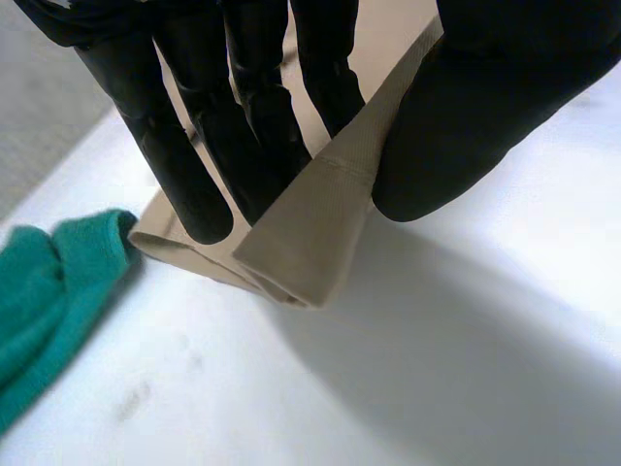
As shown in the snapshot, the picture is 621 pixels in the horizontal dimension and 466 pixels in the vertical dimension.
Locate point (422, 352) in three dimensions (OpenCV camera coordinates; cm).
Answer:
(5.4, 5.7, 18.4)

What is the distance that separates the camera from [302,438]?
18.1 centimetres

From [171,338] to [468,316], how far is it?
178 millimetres

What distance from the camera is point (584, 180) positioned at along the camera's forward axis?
0.20 meters

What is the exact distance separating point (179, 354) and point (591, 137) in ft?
0.89

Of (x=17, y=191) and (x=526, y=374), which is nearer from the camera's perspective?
(x=526, y=374)

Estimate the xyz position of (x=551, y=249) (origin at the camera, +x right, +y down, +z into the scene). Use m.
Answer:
(0.119, 0.007, 0.188)

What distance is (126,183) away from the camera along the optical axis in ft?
1.42

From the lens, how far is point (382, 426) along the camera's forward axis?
17.2cm

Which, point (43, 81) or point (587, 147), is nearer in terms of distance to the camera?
point (587, 147)

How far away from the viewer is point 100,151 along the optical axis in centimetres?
57.7

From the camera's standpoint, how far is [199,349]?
23.0 centimetres

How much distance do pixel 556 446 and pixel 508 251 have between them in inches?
3.45

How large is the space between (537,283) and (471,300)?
0.103 ft

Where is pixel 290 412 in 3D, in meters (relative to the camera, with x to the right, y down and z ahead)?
(-0.010, 0.088, 0.190)

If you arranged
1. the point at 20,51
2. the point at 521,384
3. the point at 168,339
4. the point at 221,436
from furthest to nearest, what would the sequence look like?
the point at 20,51
the point at 168,339
the point at 221,436
the point at 521,384

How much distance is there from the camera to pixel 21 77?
1.858 ft

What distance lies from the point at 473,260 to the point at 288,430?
12.7 cm

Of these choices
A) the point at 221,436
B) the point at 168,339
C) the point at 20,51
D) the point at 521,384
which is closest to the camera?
the point at 521,384

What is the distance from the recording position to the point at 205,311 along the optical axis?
24.6 cm

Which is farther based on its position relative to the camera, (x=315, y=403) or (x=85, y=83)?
(x=85, y=83)

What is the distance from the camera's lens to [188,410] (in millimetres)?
211

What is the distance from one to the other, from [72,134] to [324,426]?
0.66 metres
